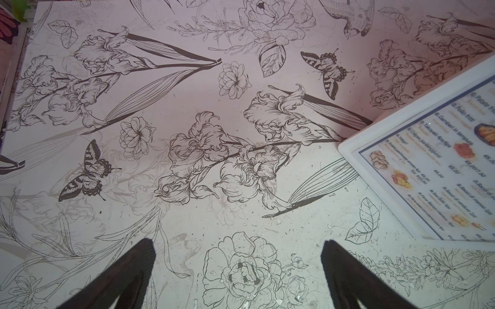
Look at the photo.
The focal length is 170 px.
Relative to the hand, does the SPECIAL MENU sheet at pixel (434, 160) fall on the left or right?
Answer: right
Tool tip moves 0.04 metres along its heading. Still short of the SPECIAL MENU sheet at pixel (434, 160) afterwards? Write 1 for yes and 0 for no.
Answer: 1
